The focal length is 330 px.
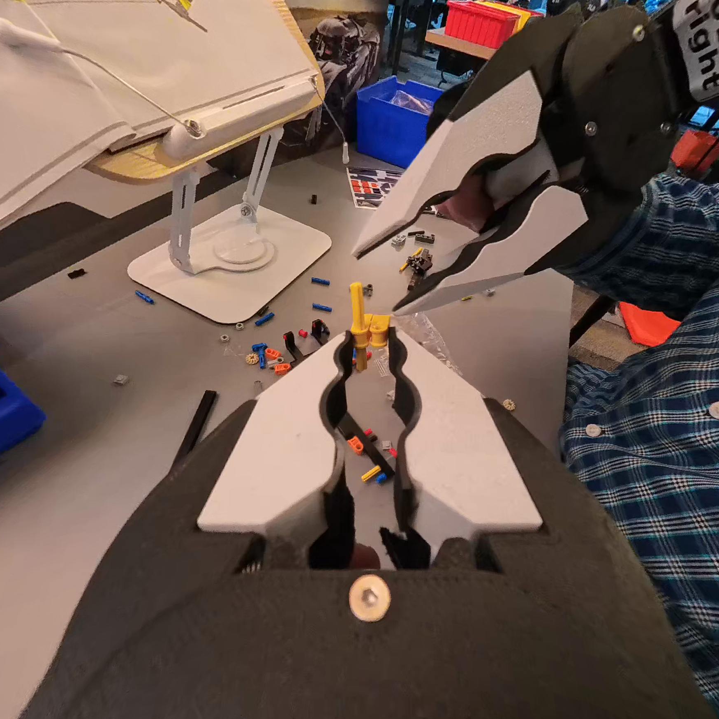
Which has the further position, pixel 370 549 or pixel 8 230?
pixel 8 230

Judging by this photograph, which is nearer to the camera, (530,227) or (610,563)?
(610,563)

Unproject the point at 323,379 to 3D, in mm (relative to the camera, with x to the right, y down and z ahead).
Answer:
(-11, 7, 103)

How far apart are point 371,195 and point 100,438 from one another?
543 millimetres

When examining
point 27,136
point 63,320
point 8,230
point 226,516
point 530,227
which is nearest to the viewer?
point 226,516

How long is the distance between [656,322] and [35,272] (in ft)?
7.098

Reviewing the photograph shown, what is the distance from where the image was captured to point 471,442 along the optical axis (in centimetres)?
7.9

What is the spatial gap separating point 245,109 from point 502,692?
37.0cm

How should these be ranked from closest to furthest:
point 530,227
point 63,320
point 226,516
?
1. point 226,516
2. point 530,227
3. point 63,320

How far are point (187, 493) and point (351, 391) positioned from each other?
26.8 centimetres

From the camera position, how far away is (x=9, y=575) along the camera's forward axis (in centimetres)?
21.5

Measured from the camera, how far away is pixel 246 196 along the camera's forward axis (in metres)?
0.468

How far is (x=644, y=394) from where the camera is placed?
0.825 feet

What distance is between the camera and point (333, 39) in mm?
574

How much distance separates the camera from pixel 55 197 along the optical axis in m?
0.477

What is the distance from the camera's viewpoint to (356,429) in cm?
29.8

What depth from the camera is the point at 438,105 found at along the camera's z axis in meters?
0.176

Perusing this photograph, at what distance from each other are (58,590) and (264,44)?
1.564 ft

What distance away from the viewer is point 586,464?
256mm

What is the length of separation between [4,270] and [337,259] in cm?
37.0

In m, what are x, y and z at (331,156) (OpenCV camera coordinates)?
(-0.054, -0.410, 0.691)

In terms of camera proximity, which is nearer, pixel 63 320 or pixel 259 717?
pixel 259 717

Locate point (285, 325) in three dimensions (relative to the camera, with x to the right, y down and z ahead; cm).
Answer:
(-8.3, -3.7, 38.2)
